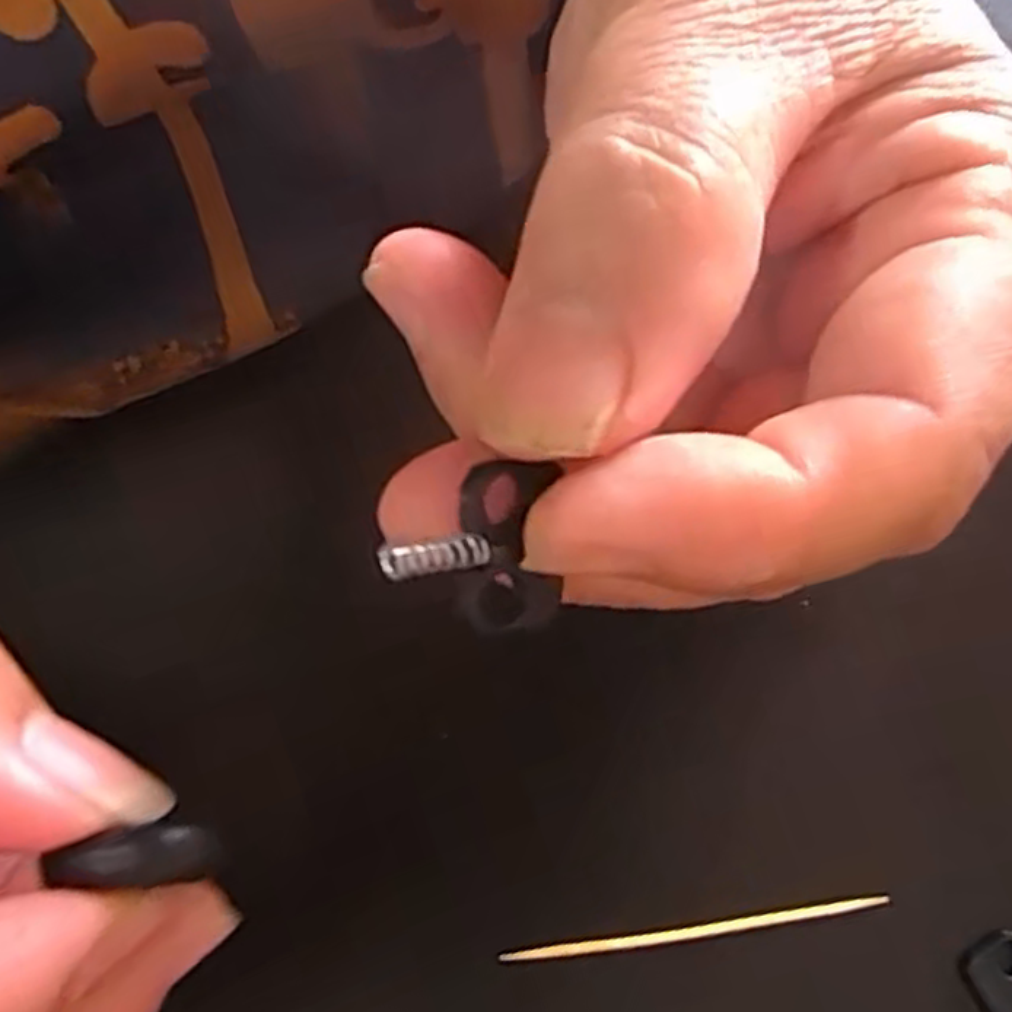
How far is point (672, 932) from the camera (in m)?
0.163
